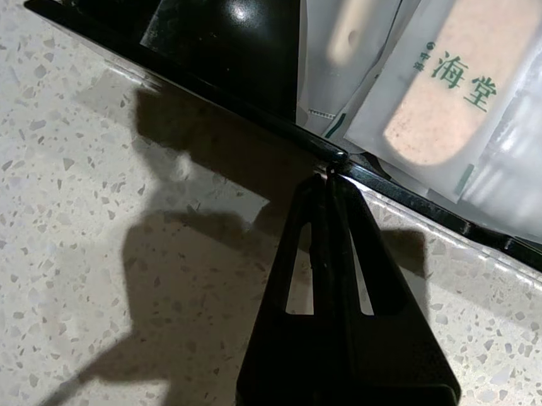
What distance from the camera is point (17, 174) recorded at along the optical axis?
0.522 ft

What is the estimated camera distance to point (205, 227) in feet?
0.517

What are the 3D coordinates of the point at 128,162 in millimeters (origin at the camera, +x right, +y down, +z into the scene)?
(-54, -15, 158)

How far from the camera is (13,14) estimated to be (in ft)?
0.517

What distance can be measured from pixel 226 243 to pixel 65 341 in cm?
7.3

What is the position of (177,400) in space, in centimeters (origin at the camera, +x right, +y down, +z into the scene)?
(-3.6, 7.7, 16.0)

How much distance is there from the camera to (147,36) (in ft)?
0.496

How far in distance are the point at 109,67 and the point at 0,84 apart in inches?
1.62

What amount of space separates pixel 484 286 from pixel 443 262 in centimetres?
1.9

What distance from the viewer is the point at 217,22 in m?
0.149

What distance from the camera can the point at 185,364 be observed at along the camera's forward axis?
0.159 metres

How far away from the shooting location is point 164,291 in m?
0.159

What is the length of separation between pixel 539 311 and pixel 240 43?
154mm

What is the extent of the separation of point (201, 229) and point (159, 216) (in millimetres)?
17

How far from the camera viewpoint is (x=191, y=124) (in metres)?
0.157

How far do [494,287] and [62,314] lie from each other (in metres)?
0.168

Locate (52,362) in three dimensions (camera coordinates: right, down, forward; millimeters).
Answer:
(-84, 62, 161)

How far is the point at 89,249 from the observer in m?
0.159
